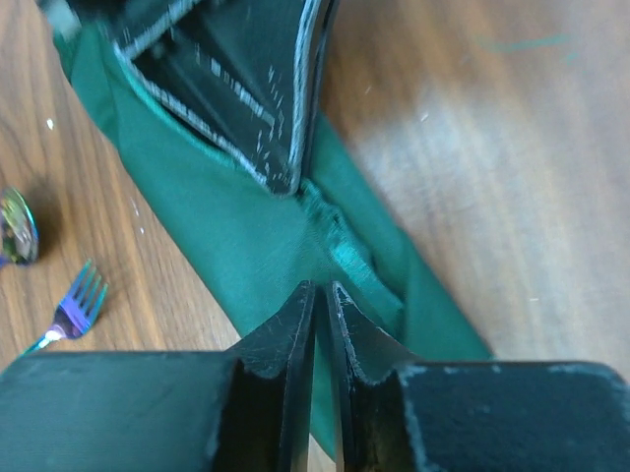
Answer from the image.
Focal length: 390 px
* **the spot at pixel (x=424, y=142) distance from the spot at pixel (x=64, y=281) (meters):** 0.209
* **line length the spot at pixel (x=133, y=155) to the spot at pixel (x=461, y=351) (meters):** 0.167
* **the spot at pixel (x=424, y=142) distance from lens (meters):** 0.168
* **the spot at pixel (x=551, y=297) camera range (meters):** 0.157
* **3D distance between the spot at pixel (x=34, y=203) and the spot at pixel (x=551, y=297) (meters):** 0.273
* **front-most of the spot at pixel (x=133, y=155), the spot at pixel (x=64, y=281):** spot at pixel (x=133, y=155)
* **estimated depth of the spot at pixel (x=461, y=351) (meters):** 0.155
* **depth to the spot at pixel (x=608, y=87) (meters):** 0.150
